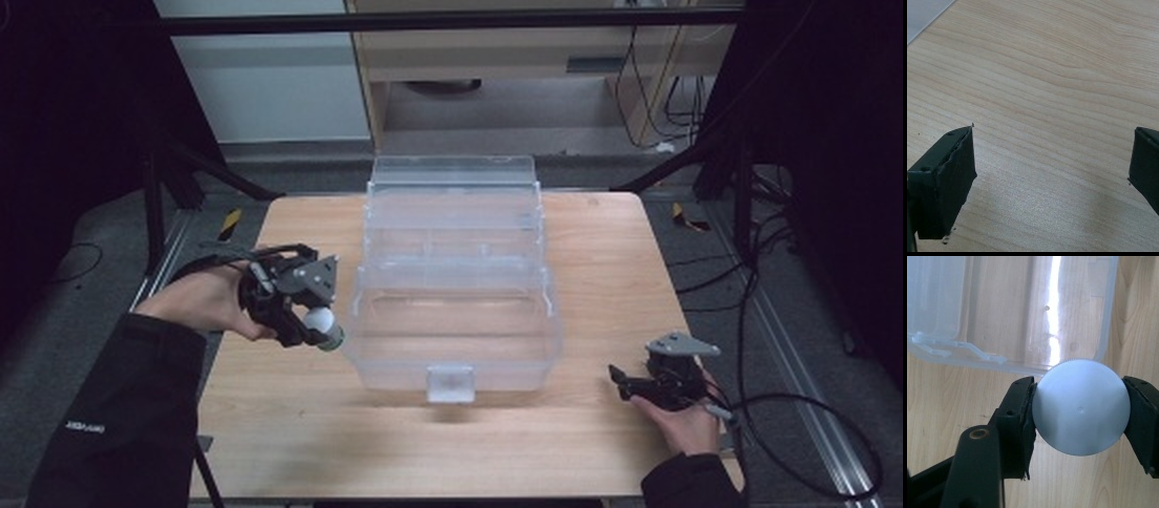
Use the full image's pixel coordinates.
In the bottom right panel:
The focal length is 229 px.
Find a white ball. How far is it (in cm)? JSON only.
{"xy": [1080, 406], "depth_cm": 9.0}
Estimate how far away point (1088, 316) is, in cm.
28.1
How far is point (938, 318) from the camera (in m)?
0.313
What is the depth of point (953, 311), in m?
0.309
